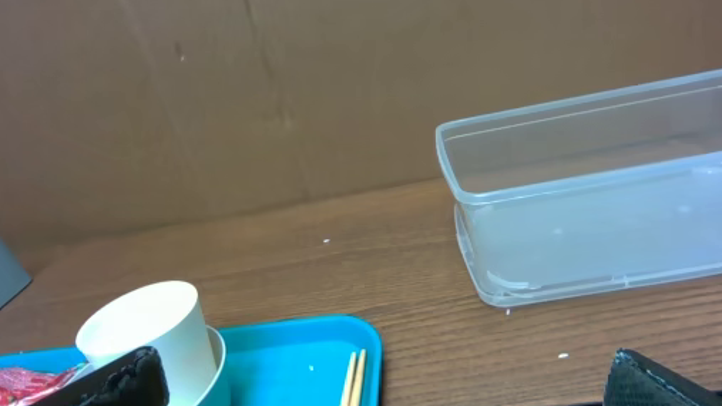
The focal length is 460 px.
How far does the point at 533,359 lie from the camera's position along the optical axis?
316 mm

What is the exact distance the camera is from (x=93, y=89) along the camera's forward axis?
0.609 metres

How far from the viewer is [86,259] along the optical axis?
0.656 m

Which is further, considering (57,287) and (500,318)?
(57,287)

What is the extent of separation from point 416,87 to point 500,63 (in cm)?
10.5

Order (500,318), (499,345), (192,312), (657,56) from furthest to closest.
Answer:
(657,56) > (500,318) > (499,345) > (192,312)

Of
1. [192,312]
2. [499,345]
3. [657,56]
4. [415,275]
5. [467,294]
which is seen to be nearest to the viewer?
[192,312]

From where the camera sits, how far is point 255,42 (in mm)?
563

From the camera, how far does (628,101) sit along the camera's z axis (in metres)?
0.454

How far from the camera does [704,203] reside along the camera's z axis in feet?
1.046

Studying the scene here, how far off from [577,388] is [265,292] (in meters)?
0.301

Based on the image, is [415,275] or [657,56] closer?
[415,275]

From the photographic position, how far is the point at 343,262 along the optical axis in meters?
0.491

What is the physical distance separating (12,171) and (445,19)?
637 millimetres

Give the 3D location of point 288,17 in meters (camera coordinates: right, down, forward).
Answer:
(-0.084, -0.218, 0.547)

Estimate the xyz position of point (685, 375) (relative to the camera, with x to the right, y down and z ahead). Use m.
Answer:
(0.202, 0.107, 0.275)

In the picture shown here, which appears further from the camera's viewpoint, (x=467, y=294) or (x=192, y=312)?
(x=467, y=294)

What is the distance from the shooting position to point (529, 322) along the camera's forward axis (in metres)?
0.348

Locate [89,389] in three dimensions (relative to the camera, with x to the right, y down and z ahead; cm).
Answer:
(-4.3, 3.0, 7.5)

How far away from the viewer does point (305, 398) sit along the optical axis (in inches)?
13.06

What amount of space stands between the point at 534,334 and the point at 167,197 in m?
0.541

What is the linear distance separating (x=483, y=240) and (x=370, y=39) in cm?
31.4

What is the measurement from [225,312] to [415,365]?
0.210m
